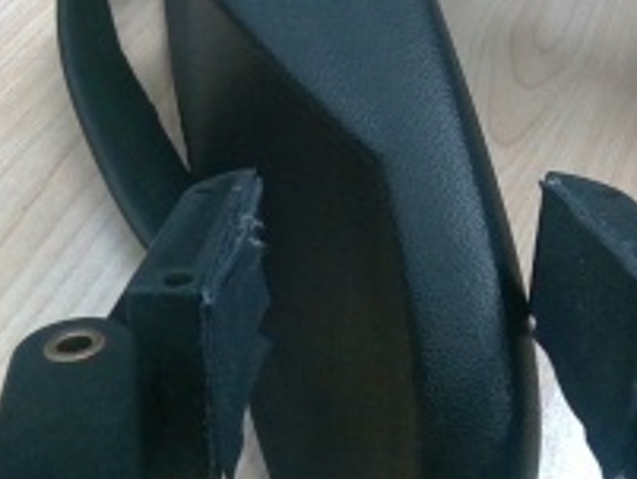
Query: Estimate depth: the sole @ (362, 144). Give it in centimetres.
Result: roughly 9.8 cm
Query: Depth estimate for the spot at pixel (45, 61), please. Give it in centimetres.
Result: roughly 25.4 cm
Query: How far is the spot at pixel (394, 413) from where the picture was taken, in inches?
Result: roughly 3.9 in
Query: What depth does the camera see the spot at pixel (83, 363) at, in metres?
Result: roughly 0.069 m
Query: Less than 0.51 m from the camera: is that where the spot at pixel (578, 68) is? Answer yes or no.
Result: yes
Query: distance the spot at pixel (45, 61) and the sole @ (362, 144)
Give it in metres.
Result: roughly 0.196 m
